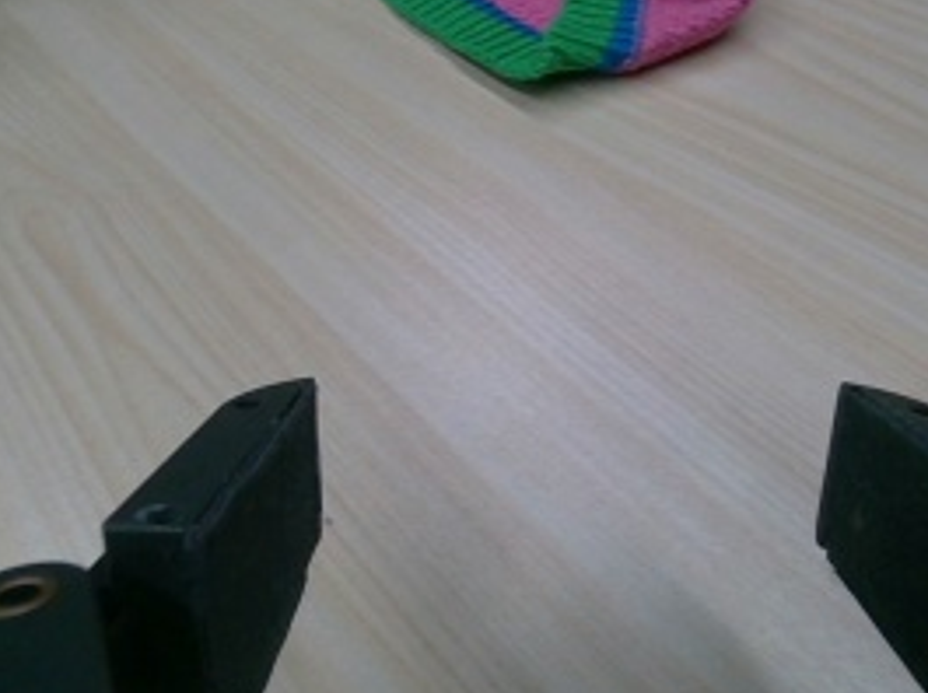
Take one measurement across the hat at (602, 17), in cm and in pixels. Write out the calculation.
Real size ≈ 10.3 cm
Endpoints: (400, 17), (740, 17)
Size in the image = 740 − 400 = 340 px
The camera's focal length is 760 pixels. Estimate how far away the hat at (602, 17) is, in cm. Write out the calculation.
Depth = focal length × real size / size in the image = 760 × 10.3 / 340 = 23.0 cm
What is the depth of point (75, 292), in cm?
18.5
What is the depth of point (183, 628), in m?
0.065
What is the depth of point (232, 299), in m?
0.178
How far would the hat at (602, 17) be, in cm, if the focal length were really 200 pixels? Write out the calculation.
Depth = focal length × real size / size in the image = 200 × 10.3 / 340 = 6.1 cm
